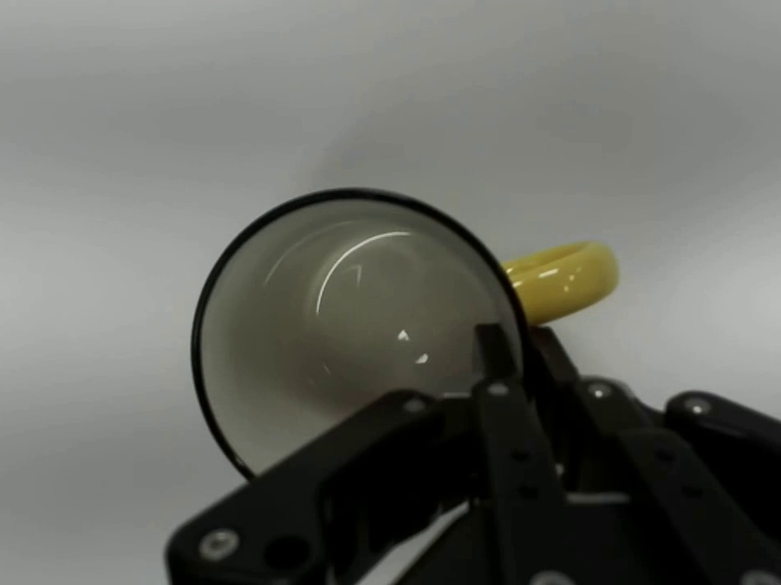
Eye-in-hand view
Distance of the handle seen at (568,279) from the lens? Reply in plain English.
Maybe 17.7 centimetres.
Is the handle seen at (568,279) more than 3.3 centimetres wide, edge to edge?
No.
